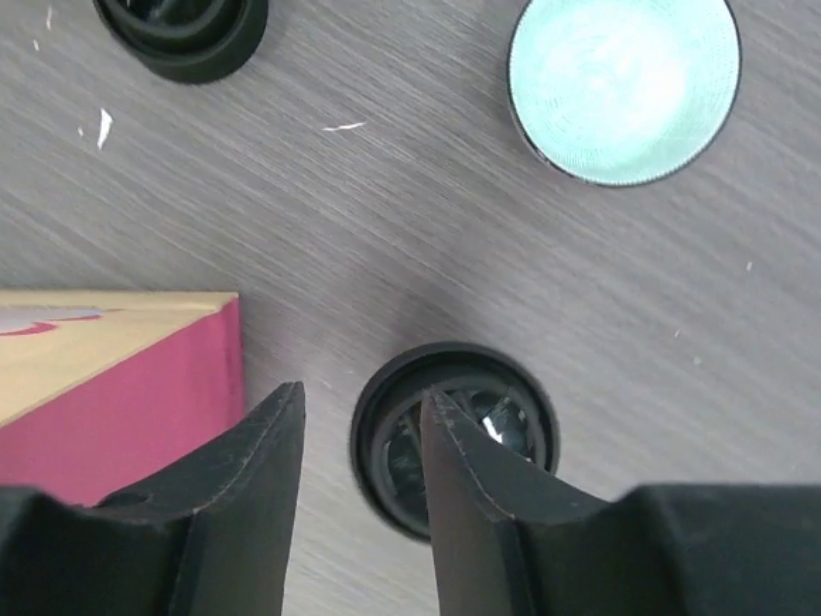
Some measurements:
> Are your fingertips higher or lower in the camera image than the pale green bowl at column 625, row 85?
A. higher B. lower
B
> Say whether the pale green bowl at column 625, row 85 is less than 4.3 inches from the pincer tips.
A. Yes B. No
B
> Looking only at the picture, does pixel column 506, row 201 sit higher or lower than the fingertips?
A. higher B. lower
A
